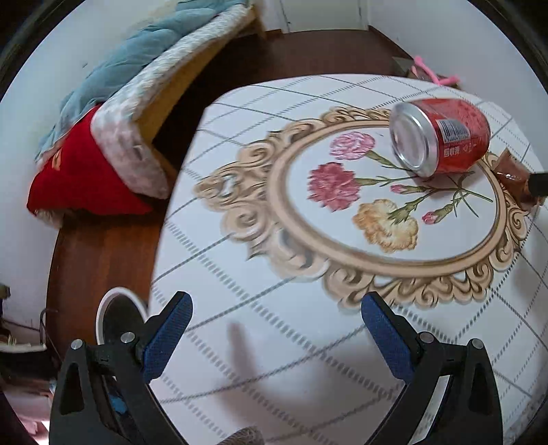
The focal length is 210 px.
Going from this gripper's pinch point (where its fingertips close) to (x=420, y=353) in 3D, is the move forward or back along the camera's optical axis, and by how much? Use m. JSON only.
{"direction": "back", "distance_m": 0.073}

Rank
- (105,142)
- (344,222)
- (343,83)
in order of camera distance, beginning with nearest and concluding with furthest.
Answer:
(344,222), (343,83), (105,142)

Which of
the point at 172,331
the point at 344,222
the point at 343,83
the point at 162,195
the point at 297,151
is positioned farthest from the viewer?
the point at 162,195

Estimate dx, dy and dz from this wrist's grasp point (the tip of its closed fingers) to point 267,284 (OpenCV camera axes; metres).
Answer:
(-0.006, 0.002, 0.016)

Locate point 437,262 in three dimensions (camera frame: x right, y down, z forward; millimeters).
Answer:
(119, 22, 121)

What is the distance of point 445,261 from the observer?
119mm

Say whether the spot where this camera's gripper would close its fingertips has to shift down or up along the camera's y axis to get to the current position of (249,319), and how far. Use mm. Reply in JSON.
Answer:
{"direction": "down", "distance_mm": 27}

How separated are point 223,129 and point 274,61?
1382 mm

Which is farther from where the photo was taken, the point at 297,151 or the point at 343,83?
the point at 343,83

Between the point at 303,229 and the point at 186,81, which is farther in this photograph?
the point at 186,81

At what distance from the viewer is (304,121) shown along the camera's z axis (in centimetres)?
19.9

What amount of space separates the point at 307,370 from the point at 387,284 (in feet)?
0.259

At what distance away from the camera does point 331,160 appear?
0.173m

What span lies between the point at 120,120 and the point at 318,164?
50.5 centimetres

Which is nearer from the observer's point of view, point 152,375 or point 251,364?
point 152,375

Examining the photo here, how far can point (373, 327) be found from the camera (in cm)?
9.3

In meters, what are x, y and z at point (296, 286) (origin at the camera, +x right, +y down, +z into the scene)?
(0.014, 0.038, 0.141)

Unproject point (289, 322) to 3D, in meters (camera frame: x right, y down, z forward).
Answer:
(0.009, 0.061, 0.133)

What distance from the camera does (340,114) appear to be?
7.62 inches

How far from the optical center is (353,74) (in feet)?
0.731

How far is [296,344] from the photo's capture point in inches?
4.96

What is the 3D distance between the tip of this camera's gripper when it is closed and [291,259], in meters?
0.027

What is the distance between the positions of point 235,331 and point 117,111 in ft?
1.863

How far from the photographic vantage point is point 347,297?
0.426ft

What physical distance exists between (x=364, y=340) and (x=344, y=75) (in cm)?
31.7

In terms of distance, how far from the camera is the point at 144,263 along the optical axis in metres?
0.708

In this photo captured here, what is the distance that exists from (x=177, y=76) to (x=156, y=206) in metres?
0.494
